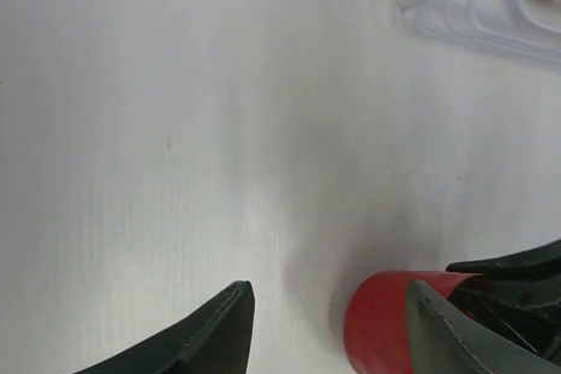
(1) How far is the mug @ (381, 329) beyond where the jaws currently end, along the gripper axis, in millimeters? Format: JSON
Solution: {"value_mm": 68}
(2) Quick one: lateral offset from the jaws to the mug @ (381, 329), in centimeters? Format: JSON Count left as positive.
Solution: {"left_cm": -3.5}
